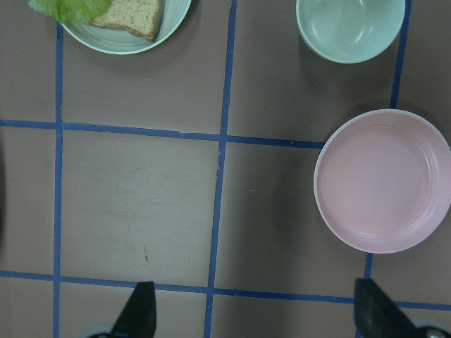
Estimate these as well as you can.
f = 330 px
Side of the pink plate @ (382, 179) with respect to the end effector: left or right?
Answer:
right
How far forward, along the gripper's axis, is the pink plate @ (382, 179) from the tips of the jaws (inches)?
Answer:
13.0 in
